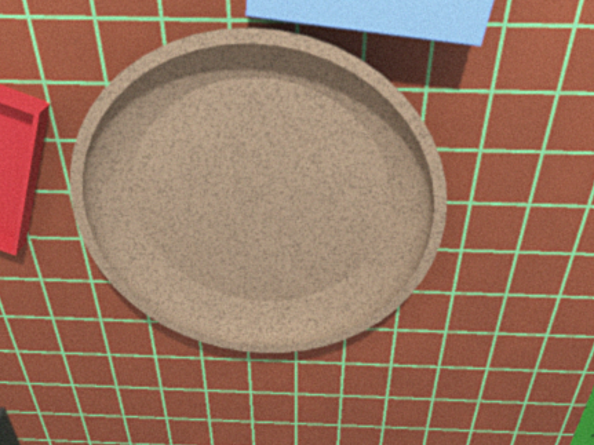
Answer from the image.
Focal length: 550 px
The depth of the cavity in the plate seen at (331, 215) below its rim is 13 mm.
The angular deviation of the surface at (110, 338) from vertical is 90 degrees.
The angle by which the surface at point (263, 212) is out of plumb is 90 degrees.
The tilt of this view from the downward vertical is 33 degrees.
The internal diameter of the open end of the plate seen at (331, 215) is 146 mm.
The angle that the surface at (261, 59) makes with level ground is 26 degrees.
